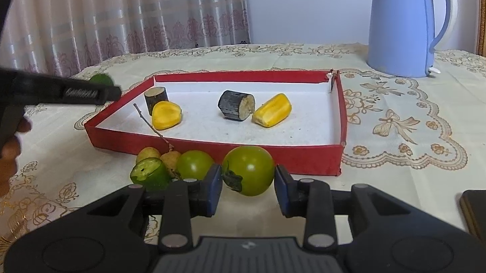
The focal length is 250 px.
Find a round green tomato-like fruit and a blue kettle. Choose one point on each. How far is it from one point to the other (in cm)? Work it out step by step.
Round green tomato-like fruit: at (249, 169), depth ≈ 13.3 cm
Blue kettle: at (402, 17), depth ≈ 38.8 cm
Gap in the image plane ≈ 36.0 cm
Depth gap = 38.8 - 13.3 = 25.5 cm
Straight-line distance = √(gap in the image plane² + depth gap²) = √(36.0² + 25.5²) = 44.1 cm
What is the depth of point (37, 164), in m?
0.259
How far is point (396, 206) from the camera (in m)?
0.067
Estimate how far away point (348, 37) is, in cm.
117.3
